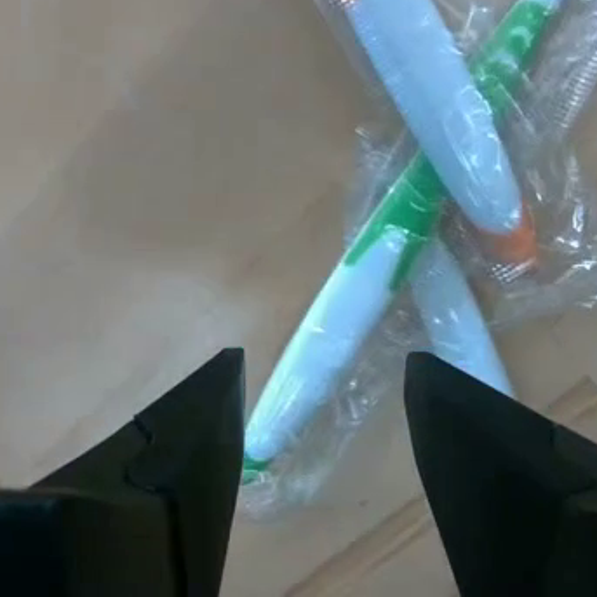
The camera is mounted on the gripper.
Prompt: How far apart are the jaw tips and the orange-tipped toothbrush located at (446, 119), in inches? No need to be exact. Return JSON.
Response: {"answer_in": 2}

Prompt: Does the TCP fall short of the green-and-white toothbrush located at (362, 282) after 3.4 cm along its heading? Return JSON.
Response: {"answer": false}

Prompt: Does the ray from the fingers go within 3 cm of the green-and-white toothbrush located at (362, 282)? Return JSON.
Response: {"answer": true}

